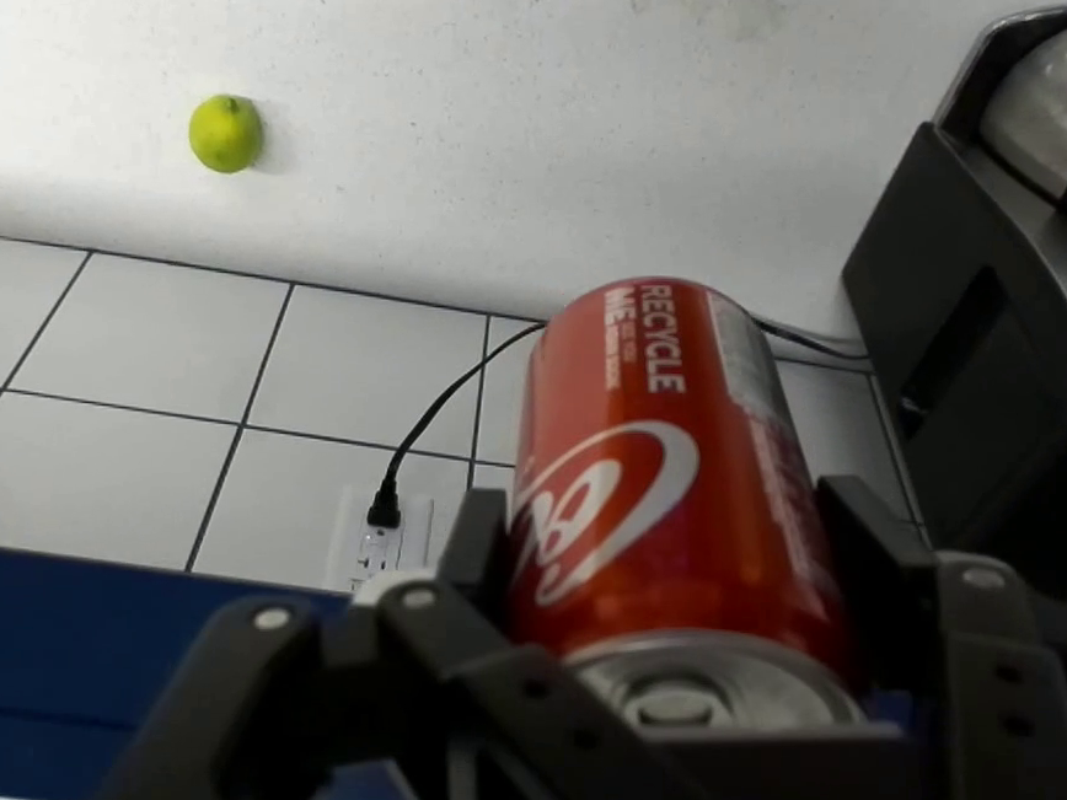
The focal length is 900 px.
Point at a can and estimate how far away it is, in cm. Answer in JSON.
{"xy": [674, 591], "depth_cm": 12.5}
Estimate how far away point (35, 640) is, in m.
0.26
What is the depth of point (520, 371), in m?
0.87
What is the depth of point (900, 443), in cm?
70.5
